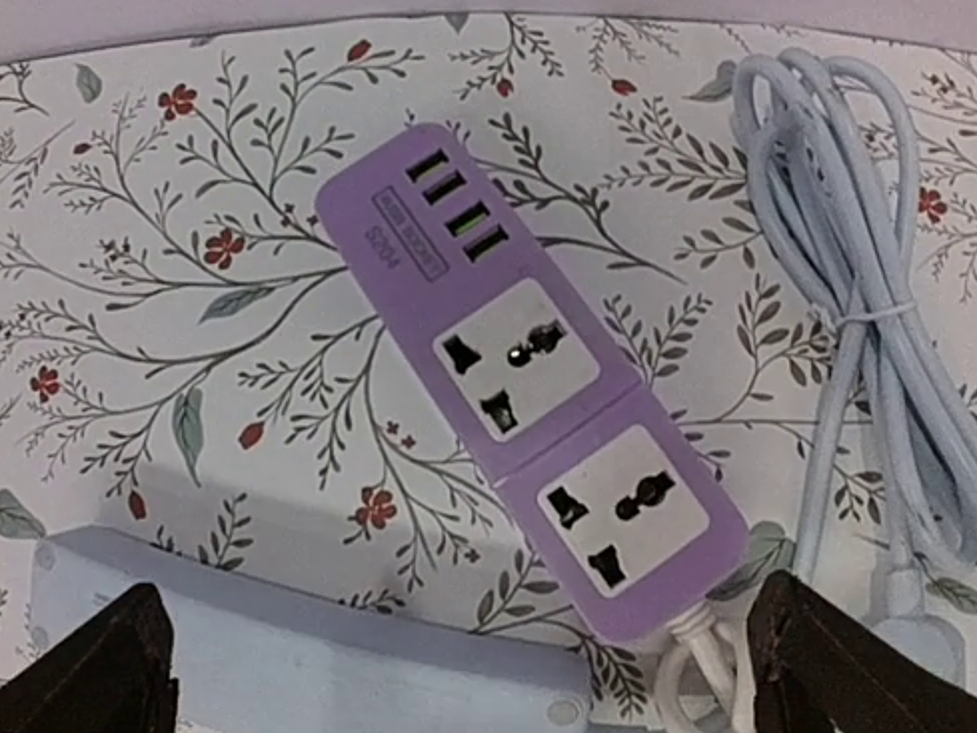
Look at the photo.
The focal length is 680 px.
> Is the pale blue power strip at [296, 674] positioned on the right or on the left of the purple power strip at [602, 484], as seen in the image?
left
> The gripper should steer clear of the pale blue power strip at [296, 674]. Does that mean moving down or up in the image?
up
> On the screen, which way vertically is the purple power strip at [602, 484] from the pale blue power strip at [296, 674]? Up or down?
up
